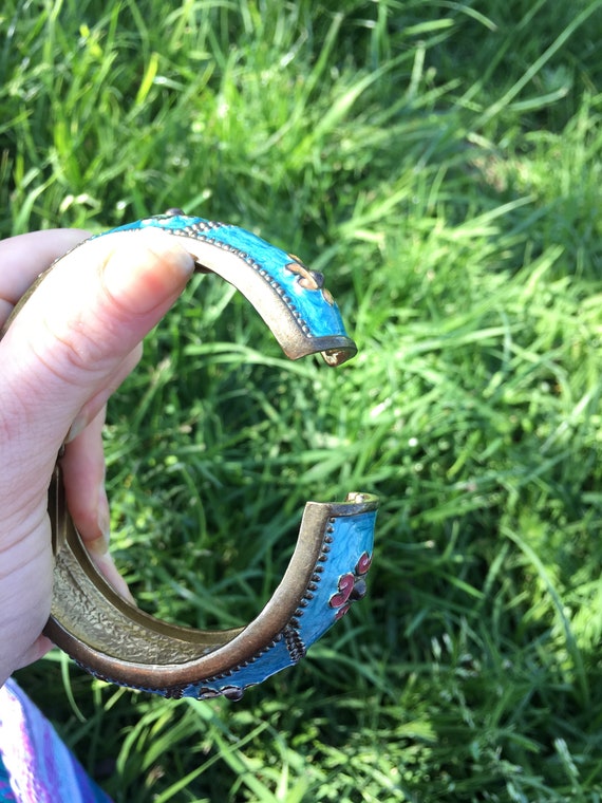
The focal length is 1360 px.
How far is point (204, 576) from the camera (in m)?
0.255
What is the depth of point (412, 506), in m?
0.270
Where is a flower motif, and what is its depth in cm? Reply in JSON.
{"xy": [351, 586], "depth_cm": 18.9}
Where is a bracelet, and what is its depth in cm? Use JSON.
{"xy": [320, 527], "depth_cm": 18.5}
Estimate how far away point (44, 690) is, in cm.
24.4
